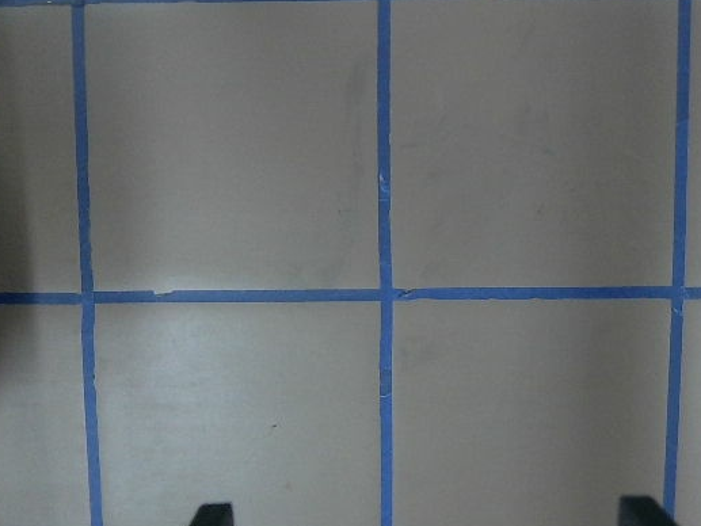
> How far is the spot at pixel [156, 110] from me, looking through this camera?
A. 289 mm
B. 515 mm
B.
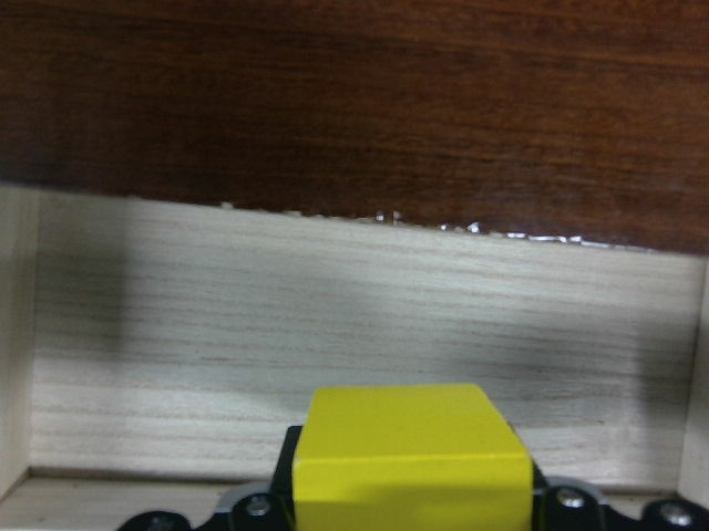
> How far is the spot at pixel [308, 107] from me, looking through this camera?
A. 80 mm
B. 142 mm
B.
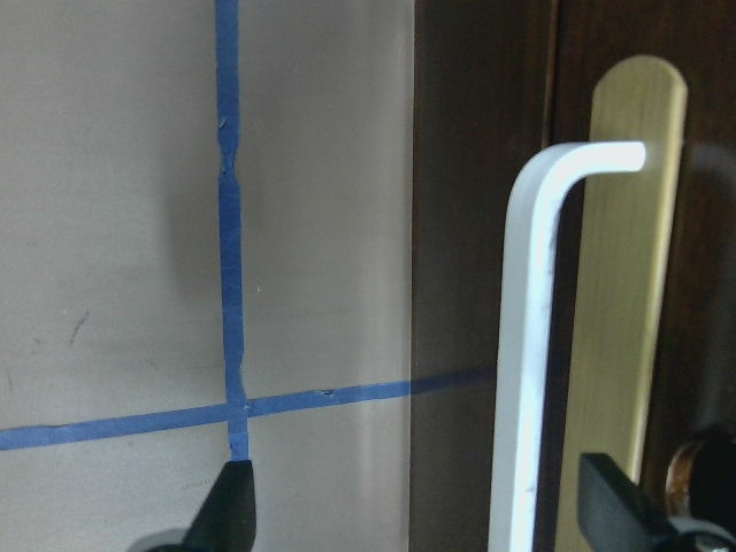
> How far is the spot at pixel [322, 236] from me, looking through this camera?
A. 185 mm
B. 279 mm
B.
